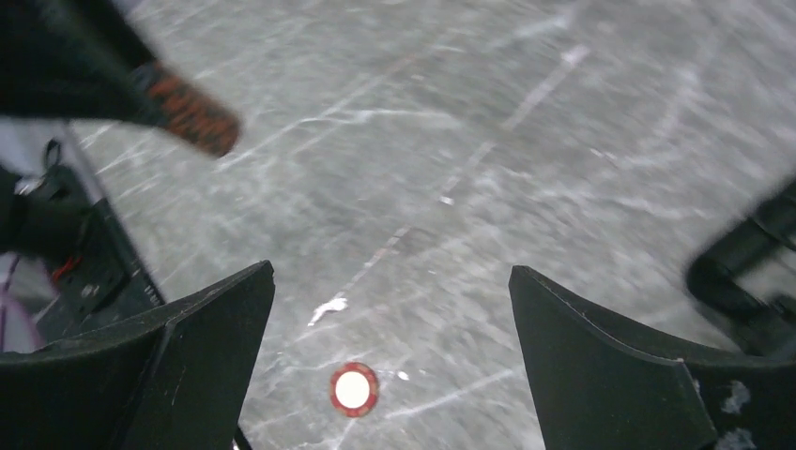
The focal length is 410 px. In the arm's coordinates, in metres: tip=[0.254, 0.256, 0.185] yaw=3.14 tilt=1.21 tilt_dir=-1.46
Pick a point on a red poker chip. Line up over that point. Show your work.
Red poker chip: pixel (355, 382)
Spot straight below the gripper: (467, 317)
Error right in the picture ≈ -0.090 m
Error up in the picture ≈ -0.046 m
Picture right, in the arm's axes = (cos(yaw), sin(yaw)) = (cos(3.14), sin(3.14)) = (-1.000, 0.002)
Picture up, in the arm's axes = (-sin(yaw), cos(yaw)) = (-0.002, -1.000)
Move = error right · picture right + error up · picture up = -0.090 · (-1.000, 0.002) + (-0.046) · (-0.002, -1.000) = (0.090, 0.046) m
New position = tip + move = (0.254, 0.256) + (0.090, 0.046) = (0.344, 0.302) m
Length of the move = √(0.090² + 0.046²) = 0.101 m
Lined up to begin with (within 0.02 m)? 0.101 ≥ 0.02, so no
